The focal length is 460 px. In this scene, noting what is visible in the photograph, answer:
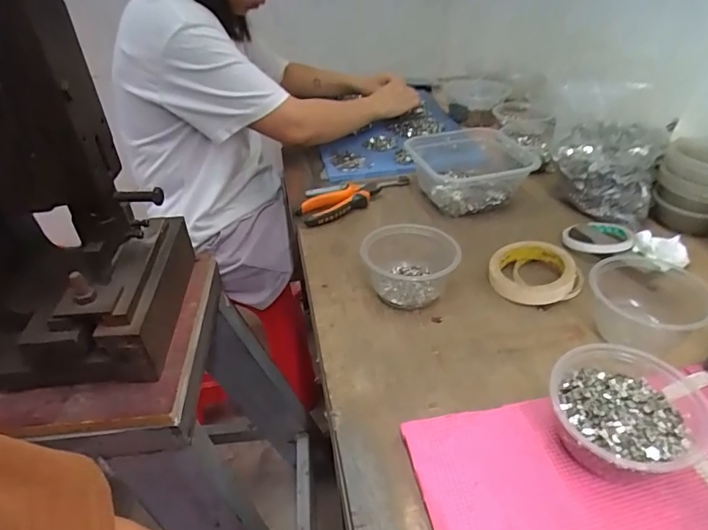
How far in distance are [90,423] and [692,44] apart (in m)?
0.880

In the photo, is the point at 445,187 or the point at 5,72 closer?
the point at 5,72

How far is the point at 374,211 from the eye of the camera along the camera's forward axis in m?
0.734

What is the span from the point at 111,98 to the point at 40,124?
1.495 ft

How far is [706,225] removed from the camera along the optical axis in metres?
0.630

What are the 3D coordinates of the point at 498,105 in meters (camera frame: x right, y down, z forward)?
(0.304, -0.336, 0.979)

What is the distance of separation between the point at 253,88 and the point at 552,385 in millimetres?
630

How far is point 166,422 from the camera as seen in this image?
0.500 metres

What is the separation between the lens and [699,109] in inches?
26.43

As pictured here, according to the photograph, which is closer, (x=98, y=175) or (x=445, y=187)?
(x=98, y=175)

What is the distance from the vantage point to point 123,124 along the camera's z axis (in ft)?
2.762

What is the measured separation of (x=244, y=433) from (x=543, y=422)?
2.597ft

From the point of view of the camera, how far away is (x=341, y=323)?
0.542 m

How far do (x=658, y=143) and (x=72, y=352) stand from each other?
80.8 cm

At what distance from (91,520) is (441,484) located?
9.80 inches

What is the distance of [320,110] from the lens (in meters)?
0.793

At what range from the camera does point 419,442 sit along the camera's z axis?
0.398 metres

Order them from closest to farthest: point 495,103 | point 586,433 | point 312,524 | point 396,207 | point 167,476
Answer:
point 586,433 → point 167,476 → point 396,207 → point 312,524 → point 495,103

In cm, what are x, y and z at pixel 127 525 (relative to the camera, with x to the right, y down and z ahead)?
(-16.3, 18.8, 33.5)

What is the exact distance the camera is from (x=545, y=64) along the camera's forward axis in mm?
1117

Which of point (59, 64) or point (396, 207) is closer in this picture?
point (59, 64)

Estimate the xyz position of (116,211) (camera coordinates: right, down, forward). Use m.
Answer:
(-0.260, -0.059, 0.509)

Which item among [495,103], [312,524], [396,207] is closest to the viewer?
[396,207]
